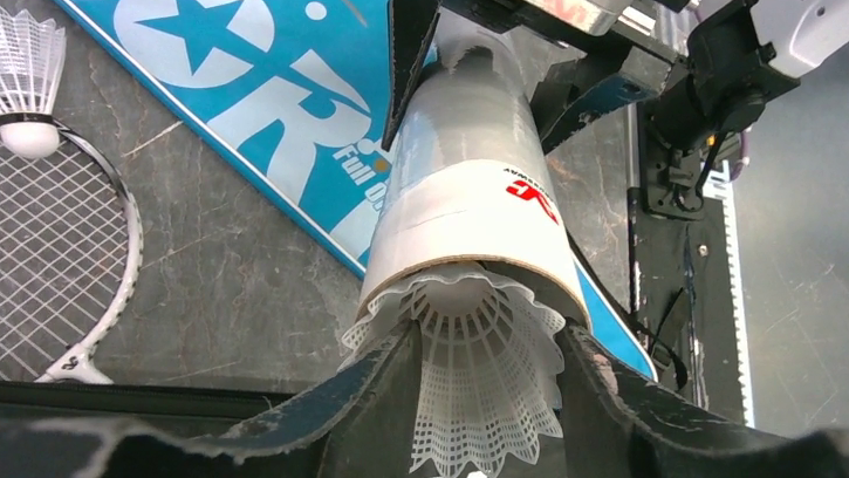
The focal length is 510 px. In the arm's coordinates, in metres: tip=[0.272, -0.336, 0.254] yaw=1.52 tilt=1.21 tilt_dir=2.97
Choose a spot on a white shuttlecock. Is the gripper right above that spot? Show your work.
White shuttlecock: pixel (25, 41)
Going straight down, the gripper lands at: (482, 331)
Gap right in the image ~ -0.230 m
Gap up in the image ~ 0.190 m
Image right, in the arm's axes = (cos(yaw), sin(yaw)) = (cos(1.52), sin(1.52)) = (0.051, 0.999)
Image up, in the arm's axes = (-sin(yaw), cos(yaw)) = (-0.999, 0.051)
Move = gap right * image right + gap up * image up = -0.230 * (0.051, 0.999) + 0.190 * (-0.999, 0.051) = (-0.202, -0.220) m
New position = tip + move = (0.272, -0.336) + (-0.202, -0.220) = (0.070, -0.556) m
Distance to move = sqrt((-0.202)**2 + (-0.220)**2) = 0.299 m
Lined up (within 0.02 m)? 0.299 >= 0.02, so no
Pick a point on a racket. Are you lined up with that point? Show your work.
Racket: pixel (63, 207)
Going straight down, the gripper lands at: (482, 331)
Gap right in the image ~ -0.214 m
Gap up in the image ~ 0.106 m
Image right, in the arm's axes = (cos(yaw), sin(yaw)) = (cos(1.52), sin(1.52)) = (0.051, 0.999)
Image up, in the arm's axes = (-sin(yaw), cos(yaw)) = (-0.999, 0.051)
Move = gap right * image right + gap up * image up = -0.214 * (0.051, 0.999) + 0.106 * (-0.999, 0.051) = (-0.117, -0.208) m
New position = tip + move = (0.272, -0.336) + (-0.117, -0.208) = (0.155, -0.544) m
Distance to move = sqrt((-0.117)**2 + (-0.208)**2) = 0.239 m
Lined up (within 0.02 m)? 0.239 >= 0.02, so no
